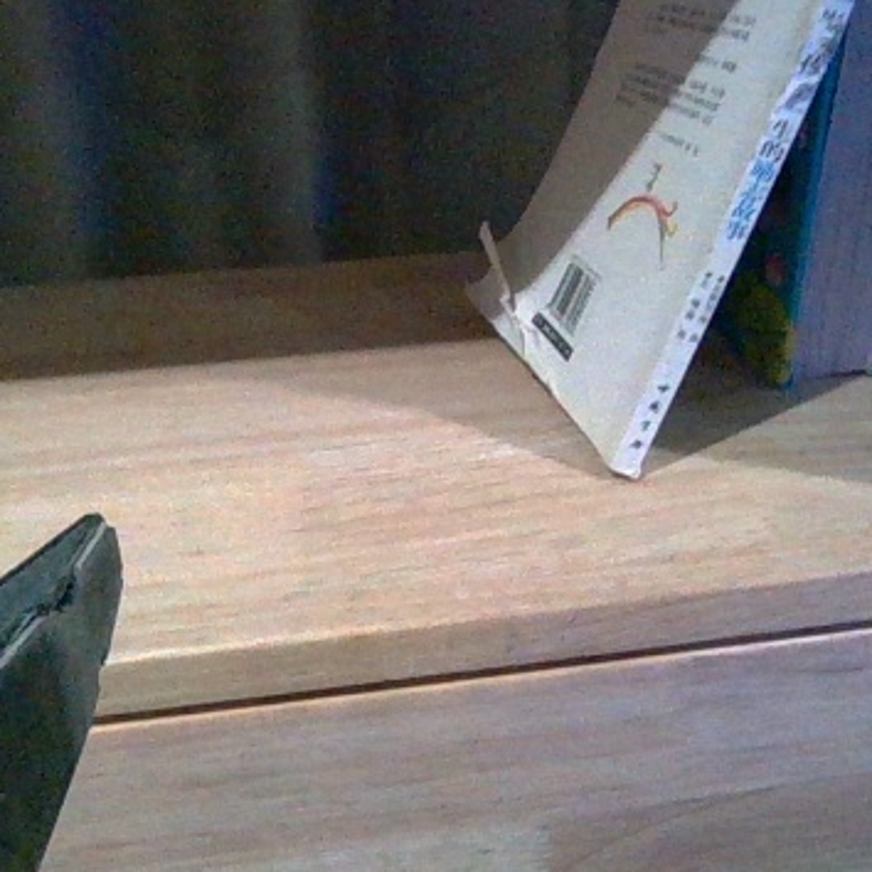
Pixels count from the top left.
which way sideways does the paperback at x=720, y=119 need to go in the picture to line up with the gripper?
[1] left
[2] right
Answer:
1
Is 5in of forward travel too little to carry the fingertips to the point where they line up with the paperback at x=720, y=119?
[1] No
[2] Yes
Answer:
2
